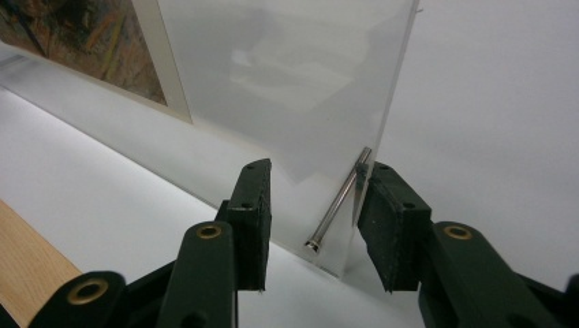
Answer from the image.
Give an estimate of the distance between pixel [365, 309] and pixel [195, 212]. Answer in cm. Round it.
9 cm or so.
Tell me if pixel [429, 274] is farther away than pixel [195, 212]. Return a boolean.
false
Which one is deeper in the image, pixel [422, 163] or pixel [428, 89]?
Farther: pixel [428, 89]
